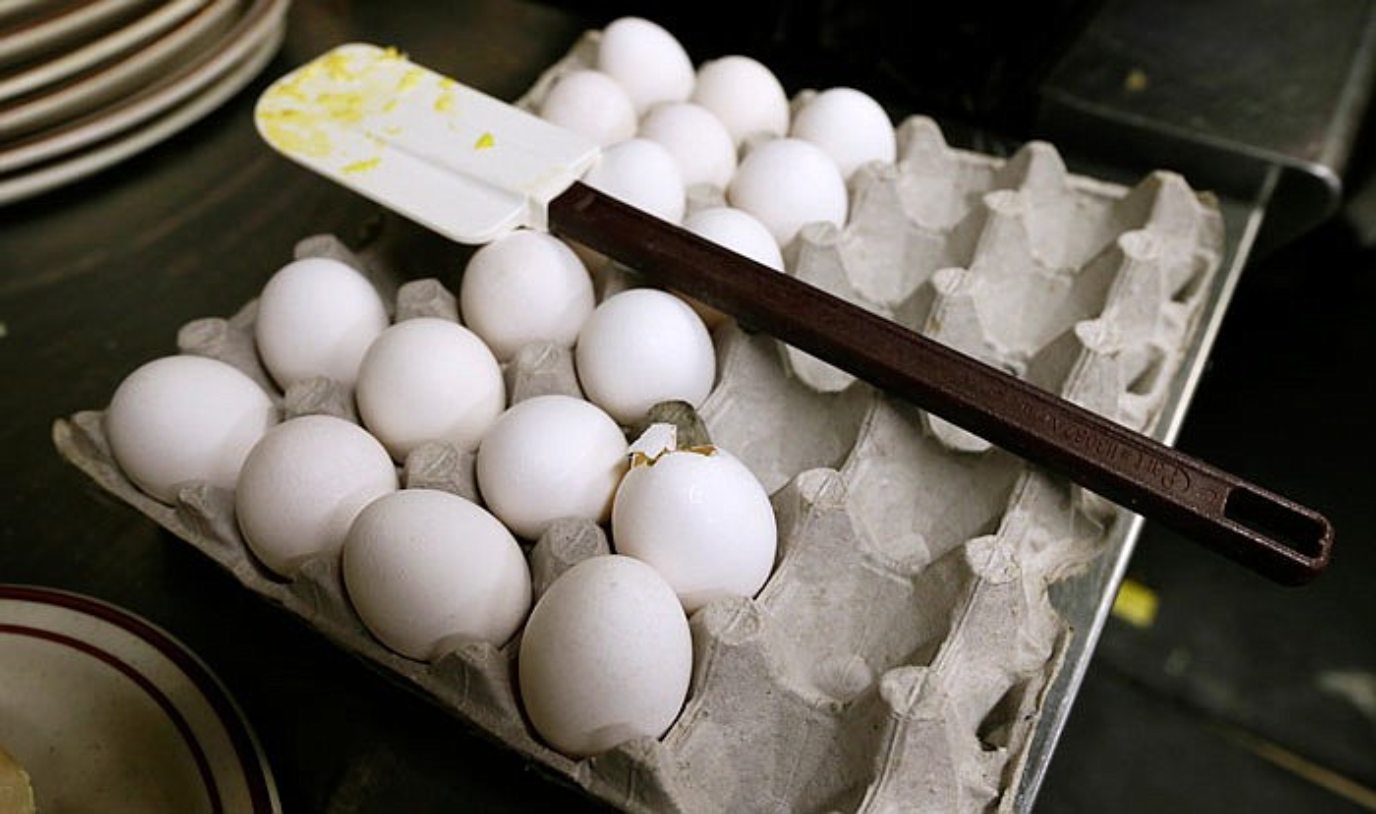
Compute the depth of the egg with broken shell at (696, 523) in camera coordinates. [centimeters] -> 37.4 centimeters
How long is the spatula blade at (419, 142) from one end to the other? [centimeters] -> 10.5 centimeters
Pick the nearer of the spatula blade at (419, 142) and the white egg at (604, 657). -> The white egg
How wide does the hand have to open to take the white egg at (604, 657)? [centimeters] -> 4.3 centimeters
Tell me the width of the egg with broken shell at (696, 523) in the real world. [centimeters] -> 4.6 centimeters
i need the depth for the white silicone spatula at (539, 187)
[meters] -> 0.447 meters
